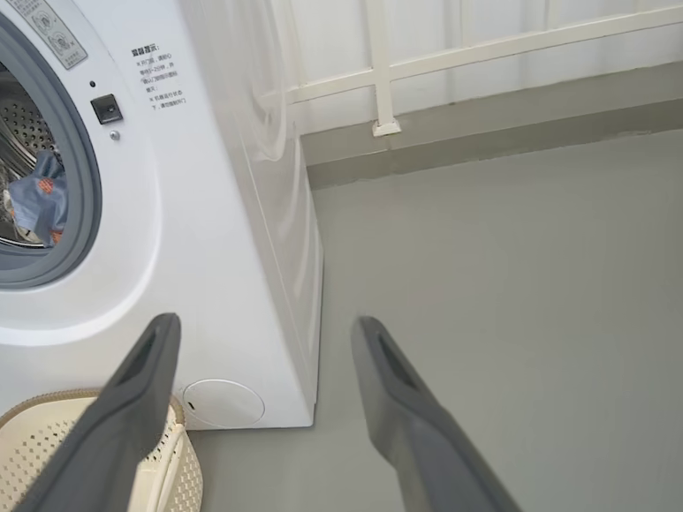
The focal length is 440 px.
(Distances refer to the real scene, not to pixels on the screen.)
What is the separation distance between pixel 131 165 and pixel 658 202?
34.63 inches

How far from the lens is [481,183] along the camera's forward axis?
40.63 inches

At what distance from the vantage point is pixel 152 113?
12.40 inches

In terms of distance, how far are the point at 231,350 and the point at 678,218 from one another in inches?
29.96

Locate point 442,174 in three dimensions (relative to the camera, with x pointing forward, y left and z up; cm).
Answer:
(109.8, -23.6, 19.4)

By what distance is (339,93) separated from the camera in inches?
44.33

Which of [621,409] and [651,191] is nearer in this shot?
[621,409]

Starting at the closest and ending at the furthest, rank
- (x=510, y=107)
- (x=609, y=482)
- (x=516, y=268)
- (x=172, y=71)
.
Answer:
(x=172, y=71) < (x=609, y=482) < (x=516, y=268) < (x=510, y=107)

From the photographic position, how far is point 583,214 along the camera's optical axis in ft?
2.82

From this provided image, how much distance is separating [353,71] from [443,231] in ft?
1.57

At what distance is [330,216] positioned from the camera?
40.12 inches

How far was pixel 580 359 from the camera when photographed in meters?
0.59

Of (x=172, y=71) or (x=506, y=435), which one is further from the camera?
(x=506, y=435)

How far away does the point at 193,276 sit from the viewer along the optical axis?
40.5 centimetres

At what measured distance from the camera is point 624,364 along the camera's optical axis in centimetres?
57.5

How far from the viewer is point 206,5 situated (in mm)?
318

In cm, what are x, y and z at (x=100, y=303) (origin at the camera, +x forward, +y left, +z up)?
(44.5, 27.0, -5.5)

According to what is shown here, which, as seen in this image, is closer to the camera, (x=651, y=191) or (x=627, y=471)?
(x=627, y=471)

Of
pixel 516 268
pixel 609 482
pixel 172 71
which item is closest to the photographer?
pixel 172 71

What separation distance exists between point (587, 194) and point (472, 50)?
419 mm

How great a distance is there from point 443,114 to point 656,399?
86.3cm

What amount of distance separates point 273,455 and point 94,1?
51.0 centimetres

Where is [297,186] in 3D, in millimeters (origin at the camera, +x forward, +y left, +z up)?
(661, 67, 105)
